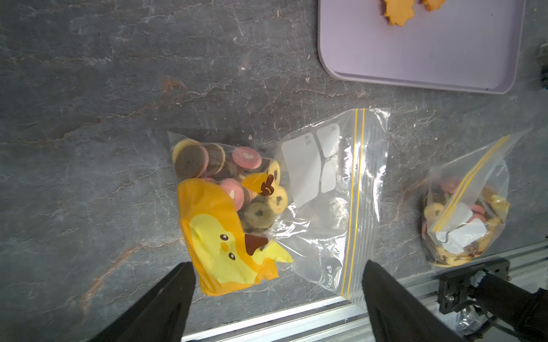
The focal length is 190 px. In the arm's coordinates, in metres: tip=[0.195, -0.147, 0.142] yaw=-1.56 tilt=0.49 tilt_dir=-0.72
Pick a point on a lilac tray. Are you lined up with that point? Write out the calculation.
Lilac tray: pixel (453, 49)
Spot straight below the gripper: (248, 221)
Error right in the image ~ 0.326 m
Error up in the image ~ 0.191 m
Image right, in the arm's axes = (cos(yaw), sin(yaw)) = (cos(-1.56), sin(-1.56)) = (0.011, -1.000)
Image up, in the arm's axes = (-sin(yaw), cos(yaw)) = (1.000, 0.011)
Move = error right * image right + error up * image up = 0.326 * (0.011, -1.000) + 0.191 * (1.000, 0.011) = (0.195, -0.324) m
Goal = tip + move = (0.195, -0.147) + (0.195, -0.324) = (0.390, -0.471) m
Distance to move = sqrt(0.195**2 + (-0.324)**2) = 0.378 m
Lined up (within 0.02 m)? 0.378 >= 0.02, so no
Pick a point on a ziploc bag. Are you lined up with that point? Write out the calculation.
Ziploc bag: pixel (467, 205)
Spot straight below the gripper: (248, 221)
Error right in the image ~ 0.259 m
Error up in the image ~ -0.011 m, after correcting for the viewing angle (in raw pixels, the point is above the landing spot)
Image right, in the arm's axes = (cos(yaw), sin(yaw)) = (cos(-1.56), sin(-1.56)) = (0.011, -1.000)
Image up, in the arm's axes = (-sin(yaw), cos(yaw)) = (1.000, 0.011)
Move = error right * image right + error up * image up = 0.259 * (0.011, -1.000) + (-0.011) * (1.000, 0.011) = (-0.008, -0.259) m
Goal = tip + move = (0.195, -0.147) + (-0.008, -0.259) = (0.187, -0.406) m
Distance to move = sqrt((-0.008)**2 + (-0.259)**2) = 0.259 m
Lined up (within 0.02 m)? 0.259 >= 0.02, so no
